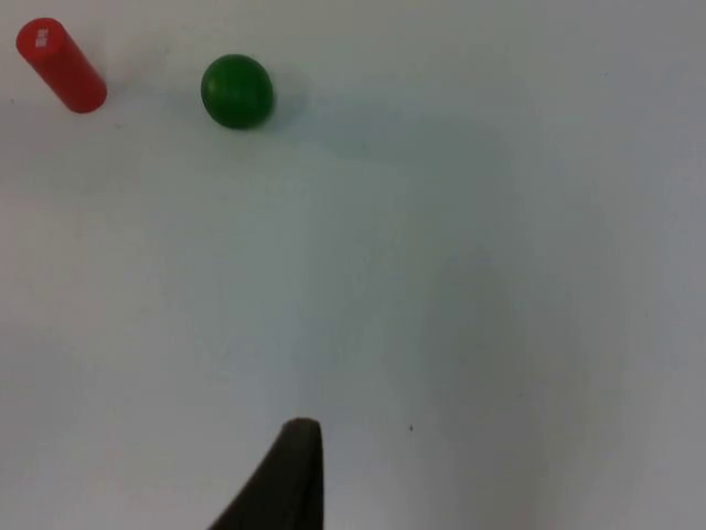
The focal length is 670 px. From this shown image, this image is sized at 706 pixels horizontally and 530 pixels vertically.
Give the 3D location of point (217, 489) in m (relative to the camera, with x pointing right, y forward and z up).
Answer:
(-0.072, 0.366, -0.111)

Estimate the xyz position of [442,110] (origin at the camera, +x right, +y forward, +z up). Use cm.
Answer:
(5.9, 43.7, 11.2)

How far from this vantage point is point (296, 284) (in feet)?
1.32

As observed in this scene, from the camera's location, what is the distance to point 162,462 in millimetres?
372

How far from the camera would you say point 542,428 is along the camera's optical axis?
369 mm

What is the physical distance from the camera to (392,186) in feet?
1.38

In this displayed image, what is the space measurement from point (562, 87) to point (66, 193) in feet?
1.06

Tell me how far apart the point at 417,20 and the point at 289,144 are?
126mm

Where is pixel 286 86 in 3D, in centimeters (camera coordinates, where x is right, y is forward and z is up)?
(-4.3, 44.7, 13.1)

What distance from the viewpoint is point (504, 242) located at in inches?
15.96

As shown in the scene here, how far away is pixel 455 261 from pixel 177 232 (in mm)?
171

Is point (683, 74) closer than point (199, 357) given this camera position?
No

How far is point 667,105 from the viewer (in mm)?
431

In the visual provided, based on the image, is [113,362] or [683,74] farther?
[683,74]

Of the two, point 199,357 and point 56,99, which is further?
point 56,99

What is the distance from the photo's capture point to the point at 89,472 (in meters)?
0.37

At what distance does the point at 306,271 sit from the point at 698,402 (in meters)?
0.23

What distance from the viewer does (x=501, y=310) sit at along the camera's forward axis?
0.39m

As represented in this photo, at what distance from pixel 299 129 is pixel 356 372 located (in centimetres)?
16.4

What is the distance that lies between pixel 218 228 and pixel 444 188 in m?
0.14

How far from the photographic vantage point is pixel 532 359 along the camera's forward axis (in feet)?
1.25
